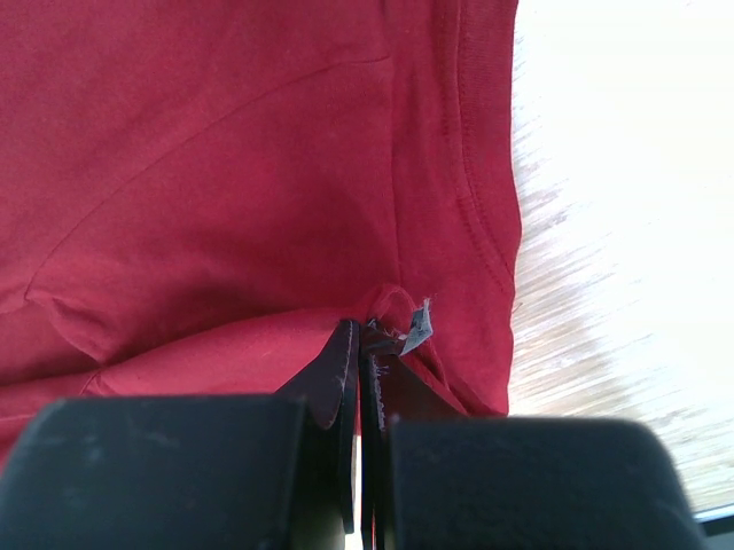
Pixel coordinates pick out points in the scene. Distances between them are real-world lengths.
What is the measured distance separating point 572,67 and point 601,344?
14.3 centimetres

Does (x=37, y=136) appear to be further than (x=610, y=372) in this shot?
No

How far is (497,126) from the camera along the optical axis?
0.561 feet

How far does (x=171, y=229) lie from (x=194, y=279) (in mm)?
27

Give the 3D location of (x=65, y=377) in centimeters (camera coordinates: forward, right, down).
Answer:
(26.1, -17.8, 6.1)

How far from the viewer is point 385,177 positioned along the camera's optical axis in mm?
184

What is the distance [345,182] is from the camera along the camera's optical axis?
18.7 centimetres

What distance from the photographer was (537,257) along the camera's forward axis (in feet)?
0.686

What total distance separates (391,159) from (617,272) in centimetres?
12.1

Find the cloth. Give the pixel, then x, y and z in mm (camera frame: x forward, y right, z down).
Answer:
(231, 171), at (188, -58, -43)

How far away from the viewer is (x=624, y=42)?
0.517 feet

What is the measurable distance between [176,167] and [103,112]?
33mm

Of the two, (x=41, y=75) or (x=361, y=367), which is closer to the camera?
(x=361, y=367)

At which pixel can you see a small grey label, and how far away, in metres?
[416,328], 0.151 metres

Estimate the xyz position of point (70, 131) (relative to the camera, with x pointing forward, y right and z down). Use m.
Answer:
(0.182, -0.123, -0.059)

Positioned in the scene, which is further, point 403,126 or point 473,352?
point 473,352

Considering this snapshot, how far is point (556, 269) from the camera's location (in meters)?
0.213

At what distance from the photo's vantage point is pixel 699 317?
0.224 metres

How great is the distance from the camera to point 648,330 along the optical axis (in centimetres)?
23.0
